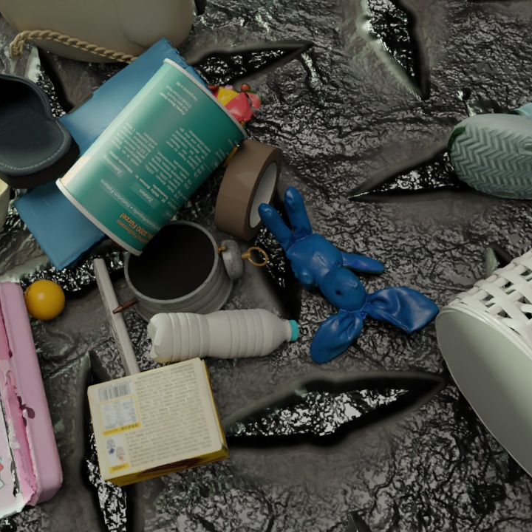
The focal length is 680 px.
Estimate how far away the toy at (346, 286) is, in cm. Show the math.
Opposite edges: (287, 187), (347, 348)
Actual size: about 15.7 cm
Size in the image = sqrt((347 - 287)^2 + (348 - 187)^2) = 172 px
Depth = focal length * actual size / size in the image = 680 * 15.7 / 172 = 62.1 cm
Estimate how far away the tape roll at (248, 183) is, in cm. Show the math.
Opposite edges: (264, 143), (231, 235)
Actual size: about 9.4 cm
Size in the image = sqrt((264 - 231)^2 + (235 - 143)^2) = 98 px
Depth = focal length * actual size / size in the image = 680 * 9.4 / 98 = 65.2 cm
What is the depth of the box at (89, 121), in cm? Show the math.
Opposite edges: (170, 44), (39, 245)
Actual size: about 24.7 cm
Size in the image = sqrt((170 - 39)^2 + (245 - 44)^2) = 240 px
Depth = focal length * actual size / size in the image = 680 * 24.7 / 240 = 70.0 cm
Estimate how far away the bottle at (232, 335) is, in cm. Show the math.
Opposite edges: (149, 339), (298, 329)
Actual size: about 13.5 cm
Size in the image = sqrt((298 - 149)^2 + (339 - 329)^2) = 149 px
Depth = focal length * actual size / size in the image = 680 * 13.5 / 149 = 61.6 cm
